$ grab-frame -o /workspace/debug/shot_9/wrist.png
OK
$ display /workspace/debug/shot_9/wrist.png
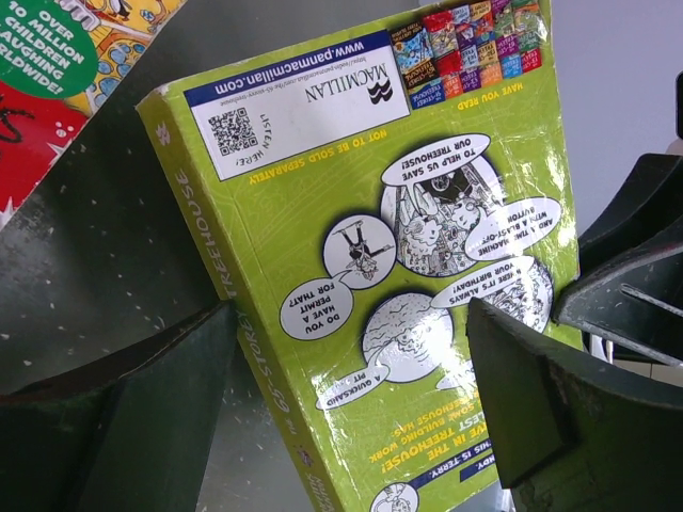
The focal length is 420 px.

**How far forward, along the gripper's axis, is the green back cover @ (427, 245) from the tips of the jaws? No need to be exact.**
0.02 m

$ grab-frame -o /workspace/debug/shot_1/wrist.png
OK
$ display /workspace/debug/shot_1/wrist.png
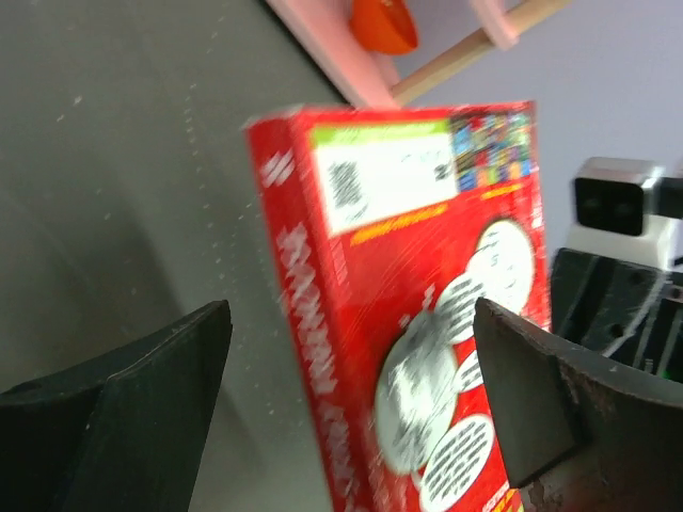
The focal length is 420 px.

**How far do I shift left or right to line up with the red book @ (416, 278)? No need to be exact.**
Right by 0.02 m

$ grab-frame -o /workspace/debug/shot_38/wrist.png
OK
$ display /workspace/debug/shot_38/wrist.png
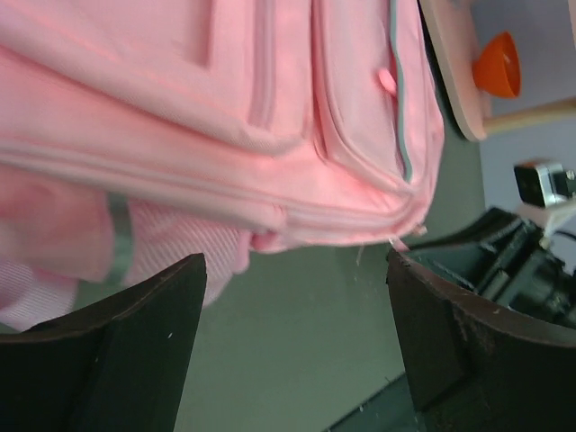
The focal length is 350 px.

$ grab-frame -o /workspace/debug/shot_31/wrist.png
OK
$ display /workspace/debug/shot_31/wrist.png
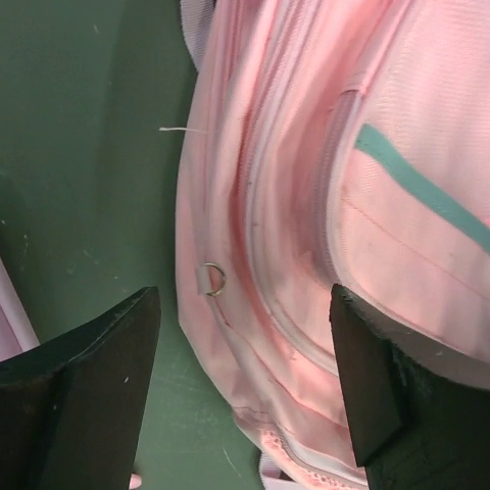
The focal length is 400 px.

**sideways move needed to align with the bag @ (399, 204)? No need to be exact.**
Right by 0.07 m

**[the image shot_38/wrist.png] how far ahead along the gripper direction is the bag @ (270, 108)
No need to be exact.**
0.06 m

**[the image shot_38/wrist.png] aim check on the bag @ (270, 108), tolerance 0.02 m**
No

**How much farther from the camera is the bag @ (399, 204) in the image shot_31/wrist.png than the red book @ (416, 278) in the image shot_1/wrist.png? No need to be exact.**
0.04 m

